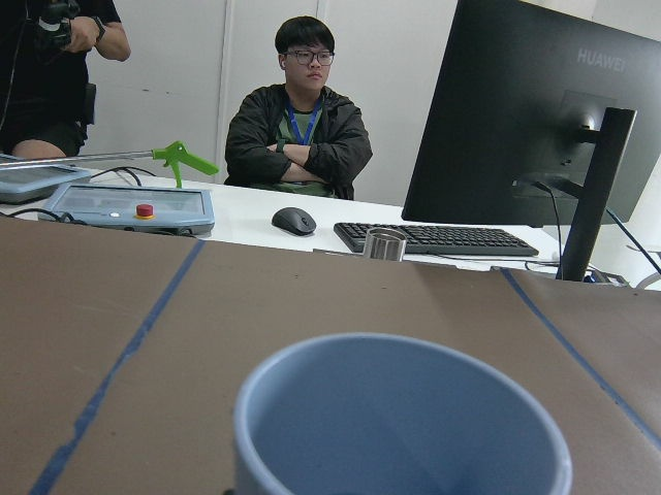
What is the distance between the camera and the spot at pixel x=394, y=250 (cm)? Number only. 66.1
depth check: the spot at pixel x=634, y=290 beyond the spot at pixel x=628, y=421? Yes.
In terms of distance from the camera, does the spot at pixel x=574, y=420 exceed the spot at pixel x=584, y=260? No.
